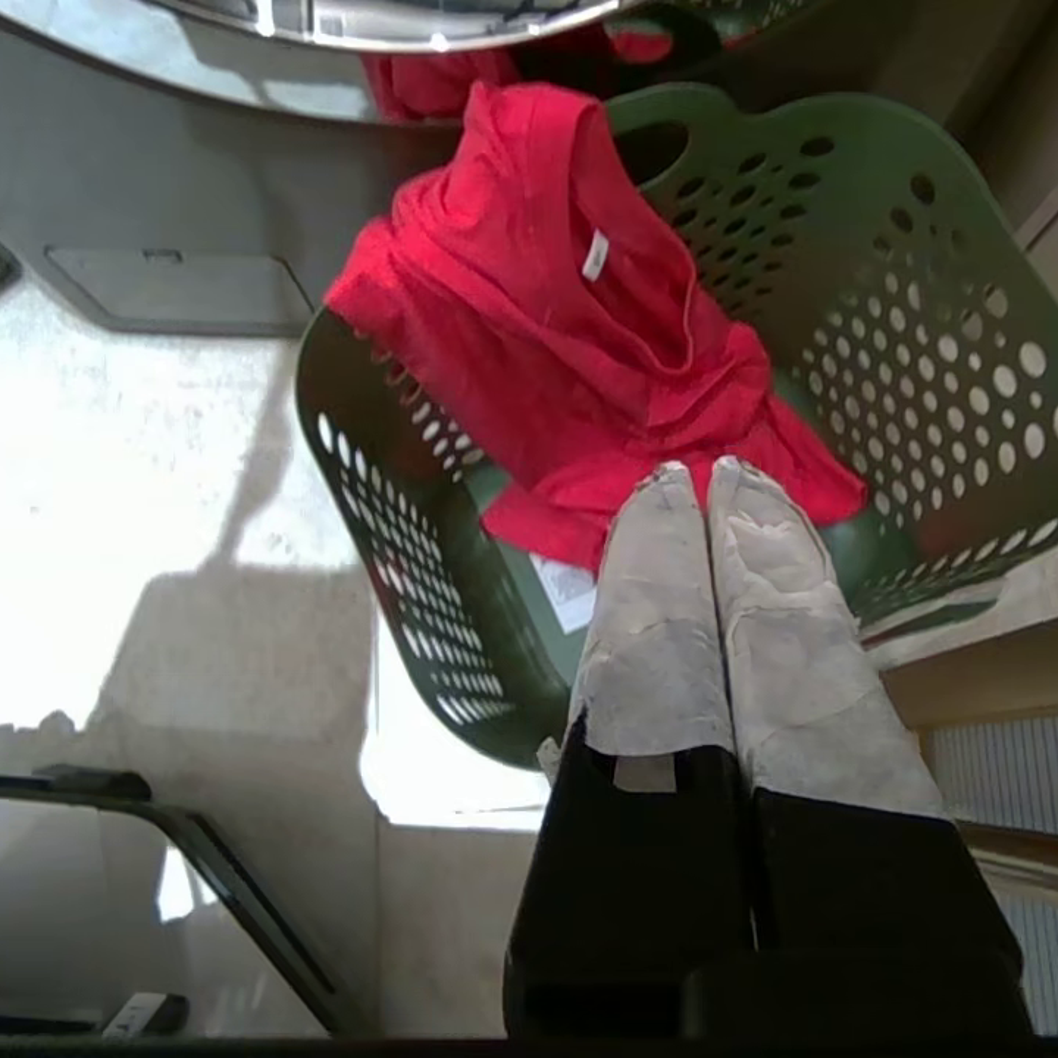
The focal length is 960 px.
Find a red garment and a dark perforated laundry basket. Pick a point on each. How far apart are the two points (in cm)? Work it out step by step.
Red garment: pixel (597, 372), depth ≈ 57.1 cm
Dark perforated laundry basket: pixel (826, 200), depth ≈ 60.1 cm
Gap in the image plane ≈ 18.3 cm
Depth gap = 60.1 − 57.1 = 3.0 cm
Straight-line distance = √(gap in the image plane² + depth gap²) = √(18.3² + 3.0²) = 18.5 cm
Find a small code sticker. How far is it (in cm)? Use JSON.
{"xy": [565, 578], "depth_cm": 76.3}
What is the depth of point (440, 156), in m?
0.549
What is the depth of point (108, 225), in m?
0.627
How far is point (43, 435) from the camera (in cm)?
77.5
